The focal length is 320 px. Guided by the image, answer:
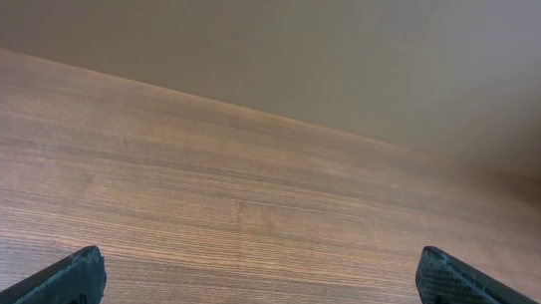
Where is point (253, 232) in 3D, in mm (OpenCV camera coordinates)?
(-19, 87, 351)

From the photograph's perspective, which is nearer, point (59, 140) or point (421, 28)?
point (59, 140)

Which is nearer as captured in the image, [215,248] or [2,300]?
[2,300]

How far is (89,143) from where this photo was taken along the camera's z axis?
0.388 meters

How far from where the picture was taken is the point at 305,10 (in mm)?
547

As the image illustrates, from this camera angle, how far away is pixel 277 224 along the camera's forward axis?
1.229 feet

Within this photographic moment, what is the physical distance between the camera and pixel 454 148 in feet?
2.455

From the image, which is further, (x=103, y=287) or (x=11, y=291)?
(x=103, y=287)

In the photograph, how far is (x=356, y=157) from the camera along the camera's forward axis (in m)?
0.594

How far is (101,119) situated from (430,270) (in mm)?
454

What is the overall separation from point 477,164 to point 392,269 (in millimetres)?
557

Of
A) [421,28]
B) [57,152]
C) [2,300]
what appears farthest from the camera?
[421,28]

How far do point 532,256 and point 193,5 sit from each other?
663 mm

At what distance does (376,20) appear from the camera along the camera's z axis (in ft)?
1.869

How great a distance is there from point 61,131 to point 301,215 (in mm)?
315

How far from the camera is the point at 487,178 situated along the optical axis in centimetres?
72.8

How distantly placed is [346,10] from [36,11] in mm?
506

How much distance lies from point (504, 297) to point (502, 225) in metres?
0.612

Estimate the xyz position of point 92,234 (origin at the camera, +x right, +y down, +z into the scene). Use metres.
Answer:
(-0.159, 0.074, 0.283)

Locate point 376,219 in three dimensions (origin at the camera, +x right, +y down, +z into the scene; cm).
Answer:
(14.5, 9.3, 44.9)

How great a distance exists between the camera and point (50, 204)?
0.295m

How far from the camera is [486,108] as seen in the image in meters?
0.698

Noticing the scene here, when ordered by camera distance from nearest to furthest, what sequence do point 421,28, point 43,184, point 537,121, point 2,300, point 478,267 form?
point 2,300
point 43,184
point 478,267
point 421,28
point 537,121
